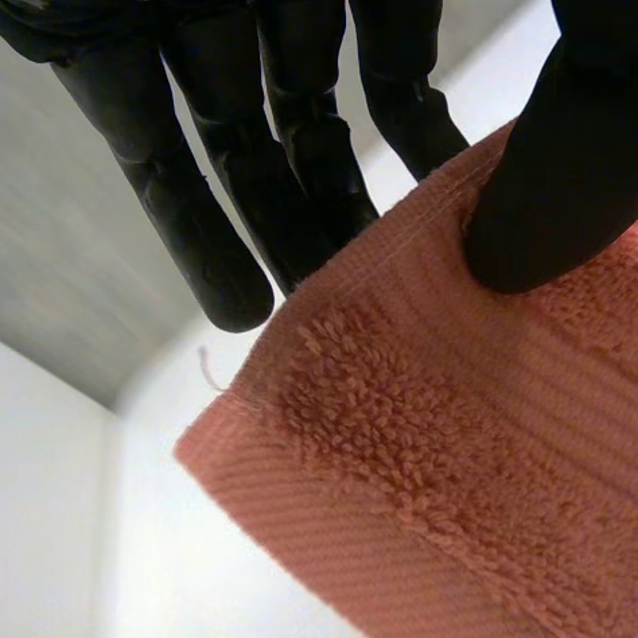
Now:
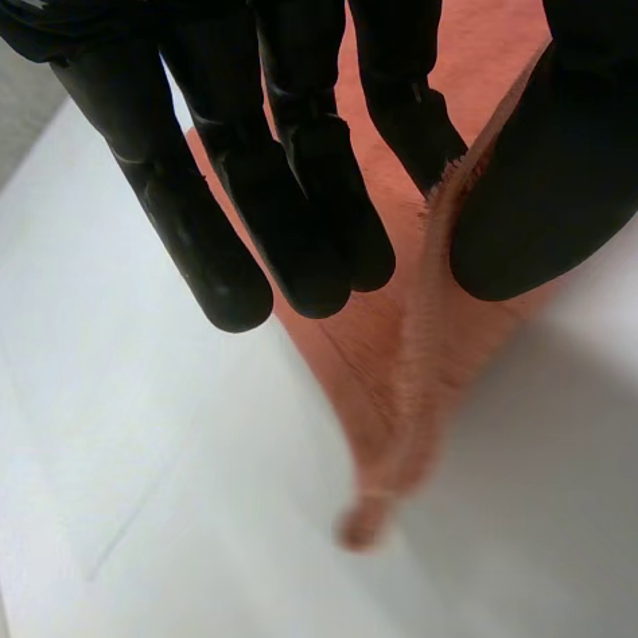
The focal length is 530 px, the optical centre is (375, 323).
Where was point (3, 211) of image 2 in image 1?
[192, 344]
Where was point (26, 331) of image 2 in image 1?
[189, 495]
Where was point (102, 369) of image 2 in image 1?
[271, 593]
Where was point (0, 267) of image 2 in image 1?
[177, 404]
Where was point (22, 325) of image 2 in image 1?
[186, 484]
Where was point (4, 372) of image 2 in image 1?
[156, 536]
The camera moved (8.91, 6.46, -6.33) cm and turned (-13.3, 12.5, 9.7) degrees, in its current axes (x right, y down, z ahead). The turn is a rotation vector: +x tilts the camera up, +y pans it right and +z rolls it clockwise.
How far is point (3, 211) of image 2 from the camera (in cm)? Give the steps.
Same point in image 1: (192, 344)
Lens distortion: small
With the camera's turn undone = (192, 344) rotated by (13.3, -12.5, -9.7) degrees = (43, 261)
Parallax in y = 261 - 211 = 50 px
Pixels from centre = 261 - 323 = -62 px
Depth = (focal length * move down - pixels from centre * move ahead) / parallax = (530 * 6.46 - (-62) * (-6.33)) / 50 = (3423.8 - 392.46) / 50 = 3031.34 / 50 = 60.6 cm
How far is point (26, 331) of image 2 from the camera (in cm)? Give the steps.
Same point in image 1: (189, 495)
Lens distortion: small
With the camera's turn undone = (189, 495) rotated by (13.3, -12.5, -9.7) degrees = (86, 416)
Parallax in y = 416 - 331 = 85 px
Pixels from centre = 416 - 323 = 93 px
Depth = (focal length * move down - pixels from centre * move ahead) / parallax = (530 * 6.46 - 93 * (-6.33)) / 85 = (3423.8 - (-588.69)) / 85 = 4012.49 / 85 = 47.2 cm
